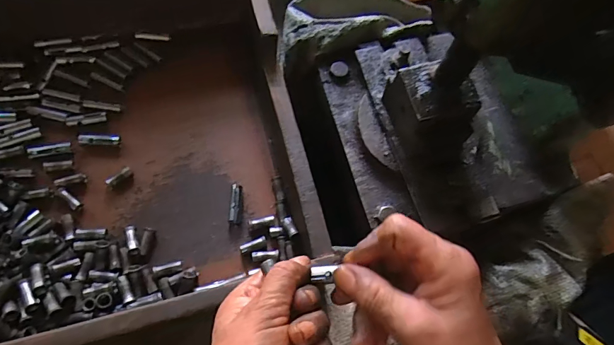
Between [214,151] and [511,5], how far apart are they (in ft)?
0.98

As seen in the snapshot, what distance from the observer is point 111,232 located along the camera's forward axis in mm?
371

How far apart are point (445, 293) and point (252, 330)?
0.11m

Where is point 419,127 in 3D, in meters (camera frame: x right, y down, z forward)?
(0.096, -0.038, 0.349)

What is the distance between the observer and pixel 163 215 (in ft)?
1.30

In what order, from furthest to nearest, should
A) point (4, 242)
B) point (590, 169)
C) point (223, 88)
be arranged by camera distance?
1. point (590, 169)
2. point (223, 88)
3. point (4, 242)

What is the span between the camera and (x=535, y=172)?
409 millimetres

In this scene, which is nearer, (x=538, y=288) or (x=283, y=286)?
(x=283, y=286)

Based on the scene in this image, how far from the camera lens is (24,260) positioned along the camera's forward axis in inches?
13.06

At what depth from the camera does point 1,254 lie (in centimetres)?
33.5

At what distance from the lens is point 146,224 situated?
387 mm

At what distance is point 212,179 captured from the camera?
417mm

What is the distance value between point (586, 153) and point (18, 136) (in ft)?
3.47

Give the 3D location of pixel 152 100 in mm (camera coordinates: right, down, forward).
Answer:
(-162, -76, 427)

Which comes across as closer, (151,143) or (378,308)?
(378,308)

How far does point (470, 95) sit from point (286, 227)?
0.20m

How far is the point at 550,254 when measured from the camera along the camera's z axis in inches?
15.79

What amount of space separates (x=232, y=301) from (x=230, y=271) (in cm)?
11.9

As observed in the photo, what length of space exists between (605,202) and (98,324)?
1.538 ft

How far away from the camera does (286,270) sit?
0.834 ft

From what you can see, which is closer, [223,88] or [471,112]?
[471,112]

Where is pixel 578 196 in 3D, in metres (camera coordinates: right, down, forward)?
(0.270, 0.024, 0.406)

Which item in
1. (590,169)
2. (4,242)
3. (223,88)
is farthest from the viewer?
(590,169)
